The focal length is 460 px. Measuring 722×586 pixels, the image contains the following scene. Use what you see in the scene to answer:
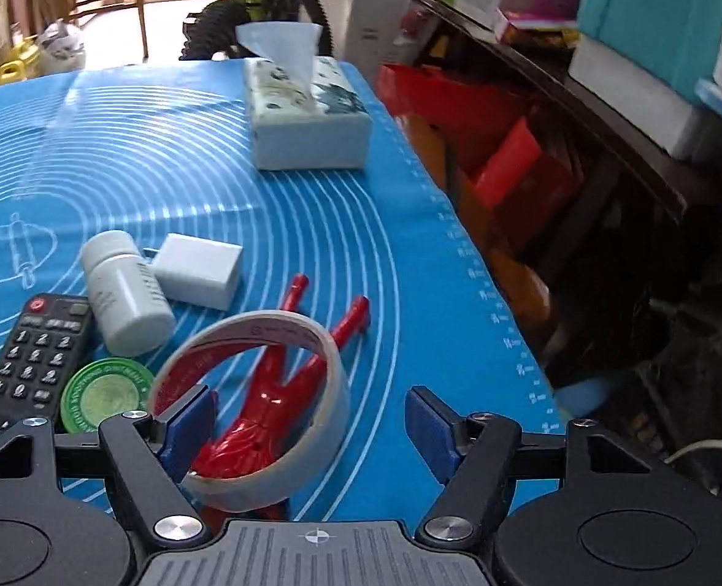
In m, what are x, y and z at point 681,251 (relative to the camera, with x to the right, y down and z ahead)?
(0.537, -0.068, 0.628)

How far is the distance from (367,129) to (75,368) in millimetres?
266

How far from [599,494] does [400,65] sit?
46.75 inches

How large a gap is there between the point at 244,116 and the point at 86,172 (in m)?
0.162

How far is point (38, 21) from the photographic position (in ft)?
4.184

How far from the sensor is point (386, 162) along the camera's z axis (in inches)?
15.26

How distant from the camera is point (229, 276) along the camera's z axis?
240mm

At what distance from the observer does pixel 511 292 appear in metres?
0.696

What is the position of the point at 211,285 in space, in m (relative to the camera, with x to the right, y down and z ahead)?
(-0.079, -0.004, 0.237)

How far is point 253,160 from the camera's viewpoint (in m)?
0.341

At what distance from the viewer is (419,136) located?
65.6cm

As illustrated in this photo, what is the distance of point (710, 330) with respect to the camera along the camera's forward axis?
17.66 inches

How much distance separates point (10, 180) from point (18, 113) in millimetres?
149

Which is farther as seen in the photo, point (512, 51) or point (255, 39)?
point (512, 51)

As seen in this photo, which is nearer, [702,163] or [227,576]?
[227,576]

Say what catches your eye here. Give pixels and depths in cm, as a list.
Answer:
- round green tin (108, 393): 18.2 cm
- tissue box (310, 117): 32.2 cm
- white bottle (126, 292): 19.8 cm
- white block (200, 268): 24.0 cm
- black remote (25, 357): 18.3 cm

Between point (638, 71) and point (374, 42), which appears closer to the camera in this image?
point (638, 71)

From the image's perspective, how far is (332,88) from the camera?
1.138ft
